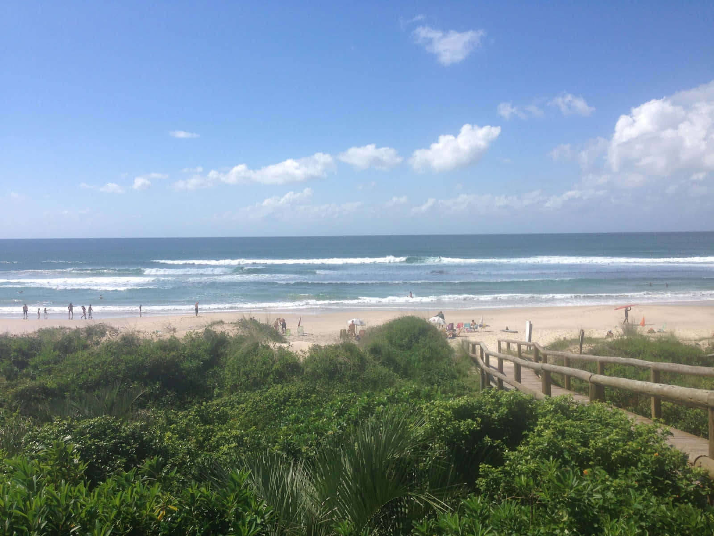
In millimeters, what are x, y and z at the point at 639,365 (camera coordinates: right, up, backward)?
(3370, -1159, -5648)

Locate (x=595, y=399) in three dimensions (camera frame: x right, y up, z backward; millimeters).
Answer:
(2633, -1446, -5223)

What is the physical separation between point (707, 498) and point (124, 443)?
480 cm

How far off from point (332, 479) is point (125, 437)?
107 inches

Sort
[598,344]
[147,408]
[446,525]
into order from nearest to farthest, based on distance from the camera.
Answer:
[446,525]
[147,408]
[598,344]

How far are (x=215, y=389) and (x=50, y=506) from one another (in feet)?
21.9

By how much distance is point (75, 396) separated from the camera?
25.8 feet

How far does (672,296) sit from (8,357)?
3882 cm

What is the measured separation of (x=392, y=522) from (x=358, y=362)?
7.35m

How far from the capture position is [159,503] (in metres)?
2.66

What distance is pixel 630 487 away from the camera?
2.63m

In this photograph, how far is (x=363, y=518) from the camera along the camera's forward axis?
2.87m

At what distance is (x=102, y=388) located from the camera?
320 inches

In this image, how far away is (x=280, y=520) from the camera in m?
2.80

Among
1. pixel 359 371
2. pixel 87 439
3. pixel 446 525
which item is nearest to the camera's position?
pixel 446 525

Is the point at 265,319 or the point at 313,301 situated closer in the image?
the point at 265,319

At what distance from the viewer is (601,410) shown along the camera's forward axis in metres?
3.73

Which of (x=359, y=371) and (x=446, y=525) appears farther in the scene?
(x=359, y=371)

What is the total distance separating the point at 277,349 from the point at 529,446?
29.2 ft

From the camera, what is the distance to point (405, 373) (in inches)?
424

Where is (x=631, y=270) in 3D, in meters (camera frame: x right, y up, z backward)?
(30.17, -0.22, -51.97)

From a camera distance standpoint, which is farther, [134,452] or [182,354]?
[182,354]

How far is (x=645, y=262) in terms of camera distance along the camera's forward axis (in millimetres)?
60625
